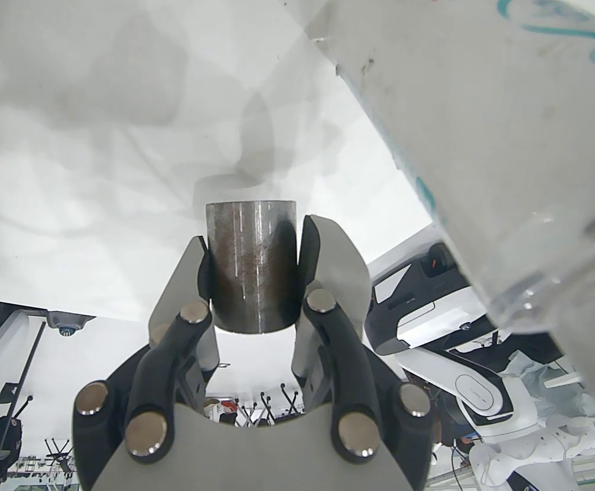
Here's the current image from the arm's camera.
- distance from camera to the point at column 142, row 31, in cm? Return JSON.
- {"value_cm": 7.5}
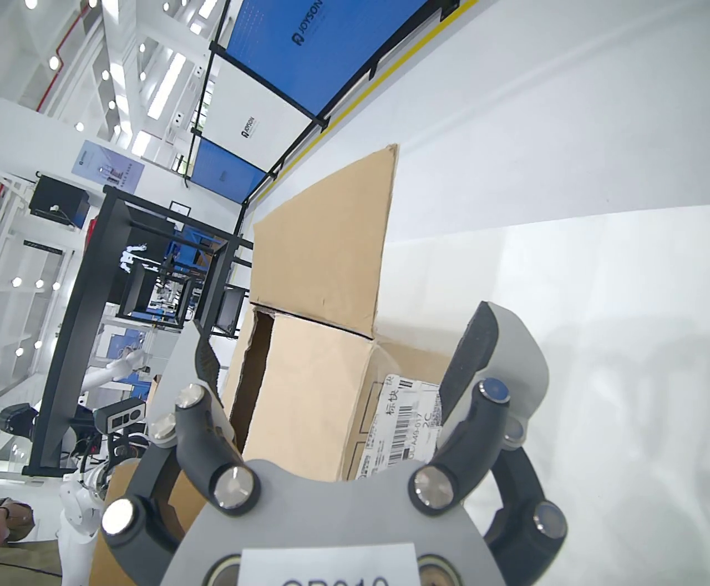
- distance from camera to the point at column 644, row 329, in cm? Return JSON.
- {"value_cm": 17.3}
